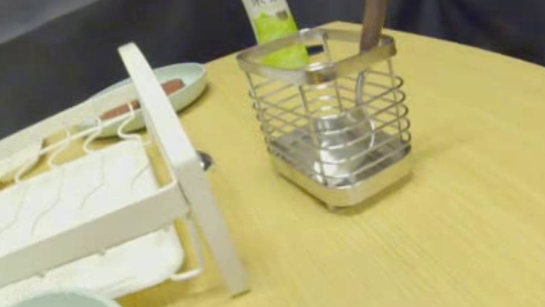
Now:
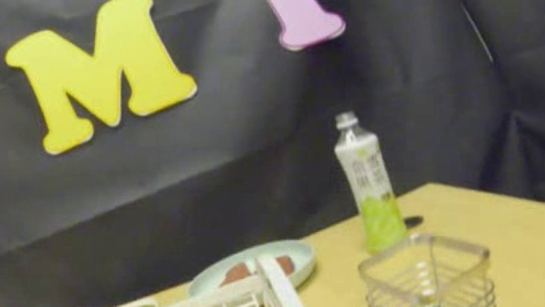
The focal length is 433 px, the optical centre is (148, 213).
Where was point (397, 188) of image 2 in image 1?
[298, 18]
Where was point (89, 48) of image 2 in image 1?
out of view
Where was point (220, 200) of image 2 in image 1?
[106, 35]
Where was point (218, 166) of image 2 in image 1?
[105, 1]
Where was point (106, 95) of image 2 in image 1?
out of view
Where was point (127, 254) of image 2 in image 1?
[11, 96]
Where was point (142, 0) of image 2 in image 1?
out of view
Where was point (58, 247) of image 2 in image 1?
out of view
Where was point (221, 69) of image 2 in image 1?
out of view
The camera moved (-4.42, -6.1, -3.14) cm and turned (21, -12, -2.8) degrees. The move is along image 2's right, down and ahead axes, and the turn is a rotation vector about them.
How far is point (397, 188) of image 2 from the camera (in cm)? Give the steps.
Match in image 1: (298, 18)
Lens distortion: too large to triangulate
Estimated depth ≈ 84.4 cm
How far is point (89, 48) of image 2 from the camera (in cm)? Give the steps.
Match in image 1: out of view, so can't triangulate
Estimated depth ≈ 88.4 cm
